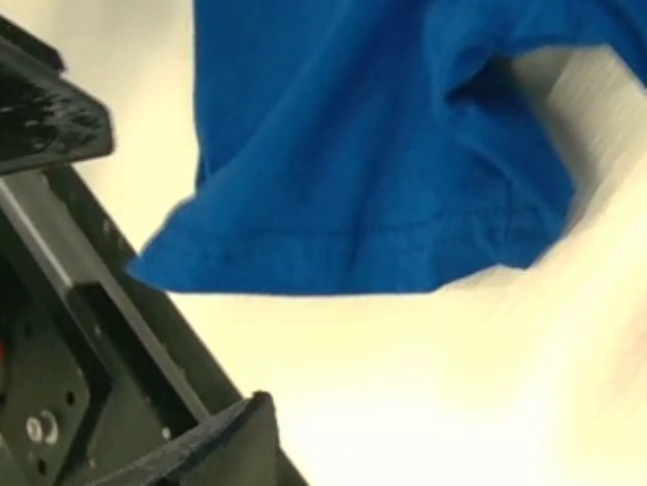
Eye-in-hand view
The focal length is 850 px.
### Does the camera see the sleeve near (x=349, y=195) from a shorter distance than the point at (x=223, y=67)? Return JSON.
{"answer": true}

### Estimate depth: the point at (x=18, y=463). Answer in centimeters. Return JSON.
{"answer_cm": 39.2}

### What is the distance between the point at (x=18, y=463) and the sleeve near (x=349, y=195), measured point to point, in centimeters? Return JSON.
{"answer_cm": 22.6}

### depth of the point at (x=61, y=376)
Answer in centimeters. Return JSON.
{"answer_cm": 36.3}

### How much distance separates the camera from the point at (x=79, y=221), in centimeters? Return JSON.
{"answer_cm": 38.6}

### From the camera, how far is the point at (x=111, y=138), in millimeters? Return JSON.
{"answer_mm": 225}

